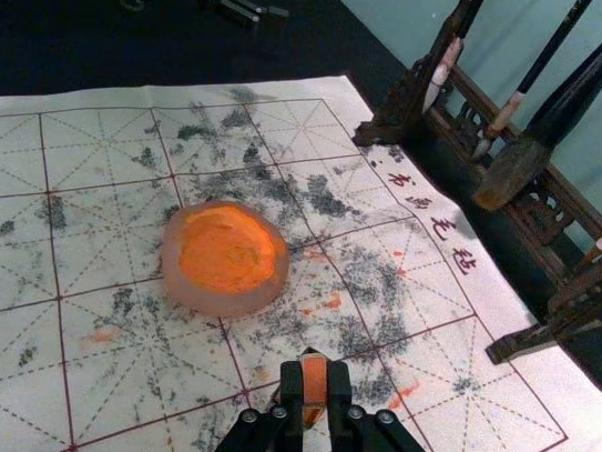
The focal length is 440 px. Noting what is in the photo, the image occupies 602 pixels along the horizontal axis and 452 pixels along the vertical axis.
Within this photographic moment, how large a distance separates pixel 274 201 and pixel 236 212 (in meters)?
0.05

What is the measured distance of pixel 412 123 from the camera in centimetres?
45.7

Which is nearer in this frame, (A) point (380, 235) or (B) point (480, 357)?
(B) point (480, 357)

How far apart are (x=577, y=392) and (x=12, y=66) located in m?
0.58

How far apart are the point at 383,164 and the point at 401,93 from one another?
72 mm

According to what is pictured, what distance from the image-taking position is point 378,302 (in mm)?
335

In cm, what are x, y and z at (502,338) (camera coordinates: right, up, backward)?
(14.7, -8.2, -31.8)

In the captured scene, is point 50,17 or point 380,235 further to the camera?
point 50,17

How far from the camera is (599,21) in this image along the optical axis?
1.283 feet

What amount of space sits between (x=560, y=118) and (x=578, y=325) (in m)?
0.15

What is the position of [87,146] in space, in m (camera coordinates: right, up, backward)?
(-0.189, 0.071, -0.382)

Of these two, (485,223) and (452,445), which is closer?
(452,445)

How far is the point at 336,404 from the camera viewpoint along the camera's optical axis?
0.465 feet

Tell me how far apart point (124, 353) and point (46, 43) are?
38.2cm

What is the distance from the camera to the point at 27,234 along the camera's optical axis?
311 millimetres

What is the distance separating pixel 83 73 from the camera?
0.45 meters

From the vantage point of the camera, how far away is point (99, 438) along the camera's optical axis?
0.24 metres

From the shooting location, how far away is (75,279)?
0.983ft

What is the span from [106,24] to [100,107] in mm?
167

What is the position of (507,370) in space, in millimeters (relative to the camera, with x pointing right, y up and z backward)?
(153, -107, -322)

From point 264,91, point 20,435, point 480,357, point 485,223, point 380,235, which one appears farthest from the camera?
point 264,91

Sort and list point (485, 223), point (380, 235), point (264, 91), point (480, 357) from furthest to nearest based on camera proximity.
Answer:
point (264, 91) → point (485, 223) → point (380, 235) → point (480, 357)

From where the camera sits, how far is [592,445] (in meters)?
0.29
